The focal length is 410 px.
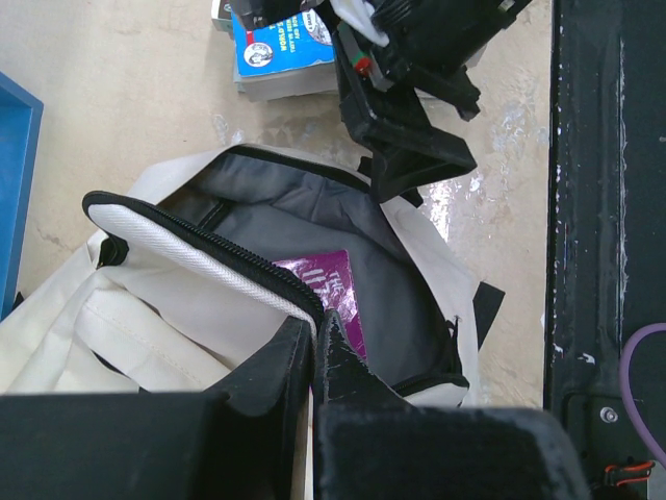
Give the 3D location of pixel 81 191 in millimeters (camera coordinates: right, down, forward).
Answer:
(-248, -60, 386)

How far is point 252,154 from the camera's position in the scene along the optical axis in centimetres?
34.5

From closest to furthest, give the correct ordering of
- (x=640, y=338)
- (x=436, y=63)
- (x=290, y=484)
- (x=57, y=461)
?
(x=57, y=461) < (x=290, y=484) < (x=436, y=63) < (x=640, y=338)

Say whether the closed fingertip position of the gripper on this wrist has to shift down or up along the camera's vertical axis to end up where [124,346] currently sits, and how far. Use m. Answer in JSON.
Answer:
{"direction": "down", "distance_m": 0.039}

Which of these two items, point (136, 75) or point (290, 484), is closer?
point (290, 484)

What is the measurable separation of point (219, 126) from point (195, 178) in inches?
3.33

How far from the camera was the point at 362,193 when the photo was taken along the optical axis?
348 millimetres

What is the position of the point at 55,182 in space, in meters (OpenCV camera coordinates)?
(-0.274, -0.068, 0.387)

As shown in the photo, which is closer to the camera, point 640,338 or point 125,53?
point 640,338

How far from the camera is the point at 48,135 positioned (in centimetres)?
39.4

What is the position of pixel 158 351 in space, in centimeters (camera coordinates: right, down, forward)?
(-12.3, 6.7, 27.4)

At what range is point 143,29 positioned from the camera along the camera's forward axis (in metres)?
0.414

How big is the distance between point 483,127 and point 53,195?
1.395 ft

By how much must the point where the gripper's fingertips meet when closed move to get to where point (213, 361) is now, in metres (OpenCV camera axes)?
(-0.078, 0.049, 0.127)

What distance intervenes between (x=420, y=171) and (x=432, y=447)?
0.798ft

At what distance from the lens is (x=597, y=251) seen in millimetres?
383

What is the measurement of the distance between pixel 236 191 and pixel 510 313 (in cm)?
27.2

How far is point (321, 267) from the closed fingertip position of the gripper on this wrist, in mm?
196

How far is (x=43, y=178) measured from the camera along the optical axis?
1.271ft

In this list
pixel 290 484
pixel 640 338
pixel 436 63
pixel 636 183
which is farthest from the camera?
pixel 636 183

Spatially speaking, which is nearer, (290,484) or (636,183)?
(290,484)

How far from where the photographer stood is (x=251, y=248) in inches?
14.33

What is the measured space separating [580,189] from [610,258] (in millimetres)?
72

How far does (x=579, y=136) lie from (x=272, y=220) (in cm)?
31.5

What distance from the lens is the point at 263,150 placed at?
34.7 cm

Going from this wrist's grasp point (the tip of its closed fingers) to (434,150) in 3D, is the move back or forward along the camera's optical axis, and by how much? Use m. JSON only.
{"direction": "forward", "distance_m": 0.073}

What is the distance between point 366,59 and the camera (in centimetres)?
18.8
